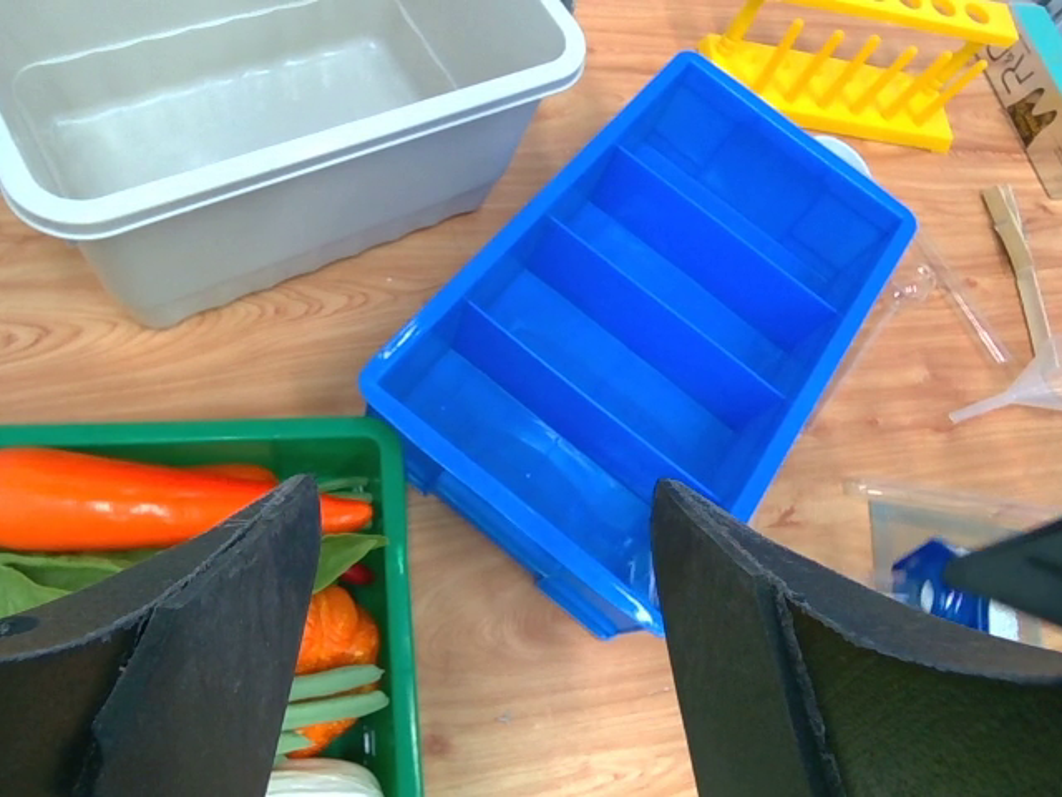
Is the strip of image to the left of the green crate seen at (324, 447) narrower than the strip to its right?
Yes
To get rid of the carrot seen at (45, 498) with a single half-width crop, which side should I cut away, left or right?
Left
